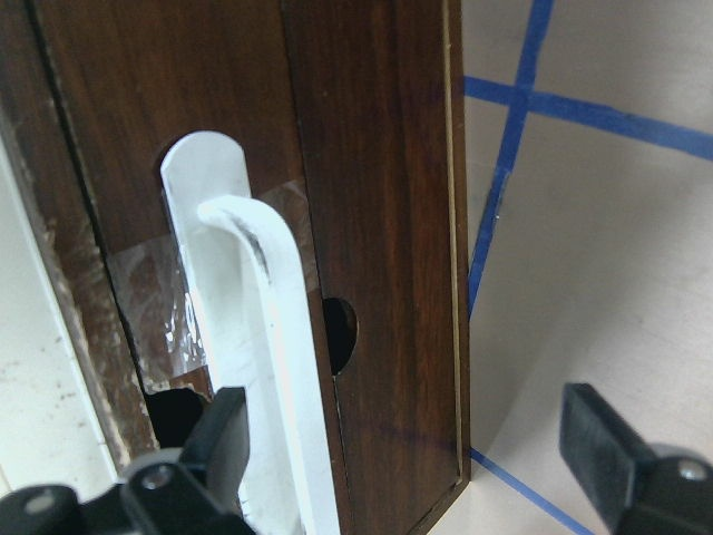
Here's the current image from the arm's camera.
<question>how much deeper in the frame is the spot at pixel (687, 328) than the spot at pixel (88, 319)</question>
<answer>9 cm</answer>
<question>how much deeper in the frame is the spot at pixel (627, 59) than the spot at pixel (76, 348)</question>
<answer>6 cm</answer>
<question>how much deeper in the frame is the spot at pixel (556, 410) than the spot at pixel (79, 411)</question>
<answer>14 cm</answer>
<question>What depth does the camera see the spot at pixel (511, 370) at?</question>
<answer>31 cm</answer>
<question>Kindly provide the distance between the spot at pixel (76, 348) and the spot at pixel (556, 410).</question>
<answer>25 cm</answer>
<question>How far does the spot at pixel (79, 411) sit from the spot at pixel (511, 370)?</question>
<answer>23 cm</answer>
